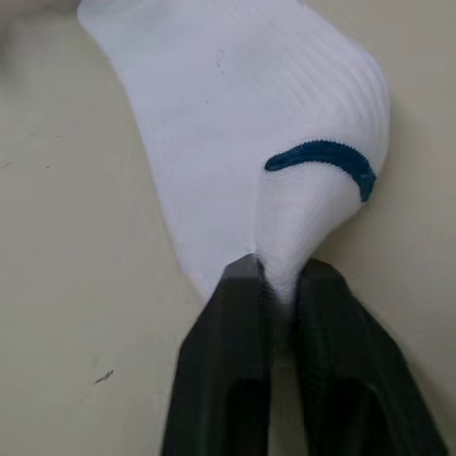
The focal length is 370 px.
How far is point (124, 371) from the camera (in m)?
0.10
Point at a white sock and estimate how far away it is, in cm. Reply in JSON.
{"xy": [234, 83], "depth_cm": 13.7}
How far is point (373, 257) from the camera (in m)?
0.10
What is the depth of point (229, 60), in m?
0.14
